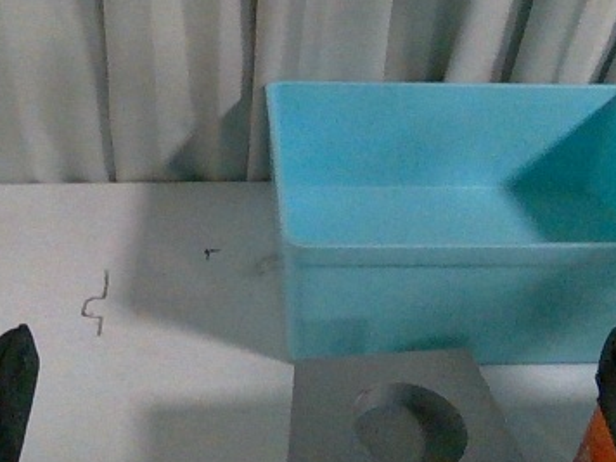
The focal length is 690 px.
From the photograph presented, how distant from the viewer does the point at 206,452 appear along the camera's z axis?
1.293 ft

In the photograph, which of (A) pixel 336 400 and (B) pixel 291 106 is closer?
(A) pixel 336 400

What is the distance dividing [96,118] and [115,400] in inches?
10.51

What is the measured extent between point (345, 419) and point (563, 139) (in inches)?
16.43

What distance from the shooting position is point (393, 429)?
329 millimetres

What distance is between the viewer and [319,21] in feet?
1.78

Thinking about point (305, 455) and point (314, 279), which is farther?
point (314, 279)

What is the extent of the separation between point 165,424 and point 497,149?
38.7cm

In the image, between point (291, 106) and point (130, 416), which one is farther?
point (291, 106)

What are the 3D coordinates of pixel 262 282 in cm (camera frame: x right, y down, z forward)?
(-3.5, 3.8, 52.1)

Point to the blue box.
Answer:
[518,286]

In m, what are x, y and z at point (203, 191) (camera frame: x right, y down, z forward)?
(-0.096, -0.036, 0.622)

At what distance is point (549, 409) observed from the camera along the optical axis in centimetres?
44.1

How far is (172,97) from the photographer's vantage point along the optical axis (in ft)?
1.88

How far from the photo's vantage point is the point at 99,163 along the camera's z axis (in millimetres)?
612

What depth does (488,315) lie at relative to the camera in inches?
17.00

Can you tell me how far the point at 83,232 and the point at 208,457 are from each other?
0.24 metres

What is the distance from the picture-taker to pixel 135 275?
51.6 centimetres
